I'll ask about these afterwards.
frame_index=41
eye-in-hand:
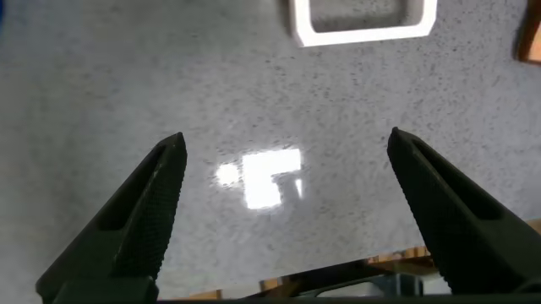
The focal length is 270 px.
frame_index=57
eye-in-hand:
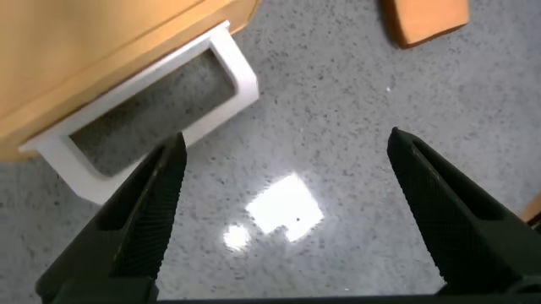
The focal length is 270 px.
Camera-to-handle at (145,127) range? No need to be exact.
Around 224 millimetres
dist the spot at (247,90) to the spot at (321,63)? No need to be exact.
Around 94 millimetres
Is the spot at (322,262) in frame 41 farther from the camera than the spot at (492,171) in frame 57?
Yes
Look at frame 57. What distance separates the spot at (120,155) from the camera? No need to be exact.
Around 221 millimetres
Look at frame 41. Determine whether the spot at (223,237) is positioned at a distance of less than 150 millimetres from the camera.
No
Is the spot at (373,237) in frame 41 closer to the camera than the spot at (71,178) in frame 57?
No
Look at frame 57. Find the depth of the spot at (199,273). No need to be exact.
Around 243 millimetres
